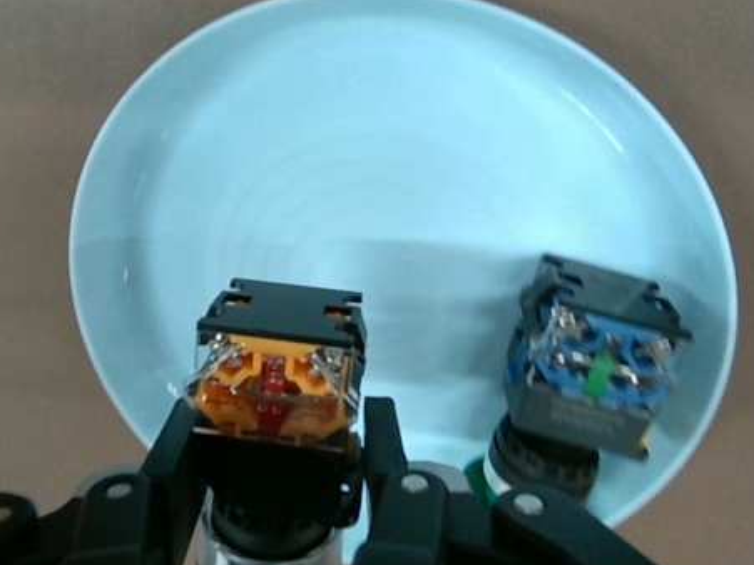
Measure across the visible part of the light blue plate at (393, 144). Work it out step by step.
Physical size ≈ 17.6 cm
Edge pixels: (80, 179), (735, 295)
Apparent size = √((735 - 80)² + (295 - 179)²) = 665 px
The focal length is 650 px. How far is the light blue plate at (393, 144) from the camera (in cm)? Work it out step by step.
Distance = focal length × physical size / apparent size = 650 × 17.6 / 665 = 17.2 cm
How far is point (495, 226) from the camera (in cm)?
18.1
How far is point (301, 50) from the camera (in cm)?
17.4
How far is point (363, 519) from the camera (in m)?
0.18
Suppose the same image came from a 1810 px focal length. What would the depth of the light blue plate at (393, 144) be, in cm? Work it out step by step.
Distance = focal length × physical size / apparent size = 1810 × 17.6 / 665 = 47.9 cm
